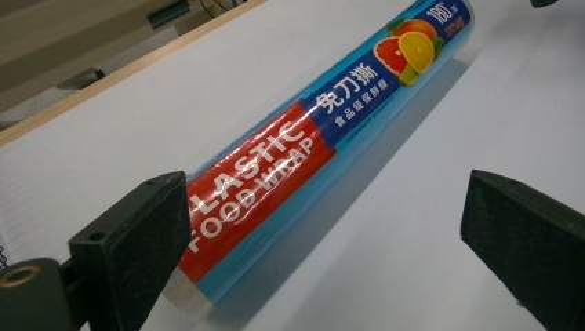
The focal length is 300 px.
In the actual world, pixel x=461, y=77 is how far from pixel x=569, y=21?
Roughly 13.4 centimetres in a straight line.

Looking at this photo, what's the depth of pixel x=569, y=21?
Its depth is about 28.2 centimetres.

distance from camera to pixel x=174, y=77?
35.6 centimetres, roughly.

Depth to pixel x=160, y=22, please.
It's roughly 124.7 centimetres from the lens.

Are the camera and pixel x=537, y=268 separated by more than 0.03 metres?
Yes.

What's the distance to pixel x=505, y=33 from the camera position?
Roughly 29.0 centimetres.

